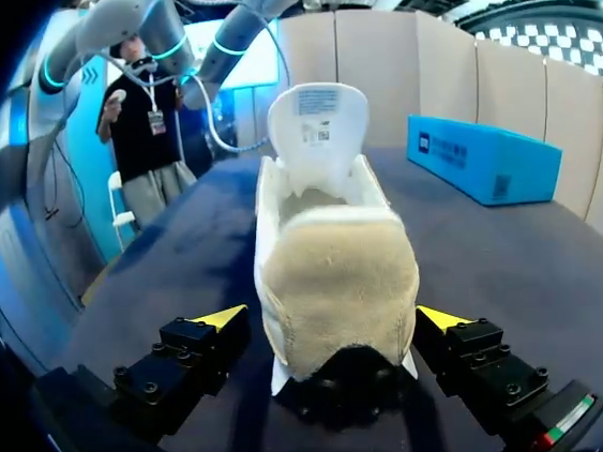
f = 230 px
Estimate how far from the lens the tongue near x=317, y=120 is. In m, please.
Measured from the camera, the tongue near x=317, y=120 is 0.160 metres away.
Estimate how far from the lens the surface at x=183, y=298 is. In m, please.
Measured from the camera, the surface at x=183, y=298 is 0.206 metres away.
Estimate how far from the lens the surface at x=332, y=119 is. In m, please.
Measured from the camera, the surface at x=332, y=119 is 0.161 metres away.
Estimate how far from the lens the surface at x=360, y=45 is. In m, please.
Measured from the camera, the surface at x=360, y=45 is 1.344 metres away.
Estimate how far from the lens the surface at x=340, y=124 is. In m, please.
Measured from the camera, the surface at x=340, y=124 is 0.163 metres away.
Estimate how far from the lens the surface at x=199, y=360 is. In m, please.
Measured from the camera, the surface at x=199, y=360 is 0.065 metres away.
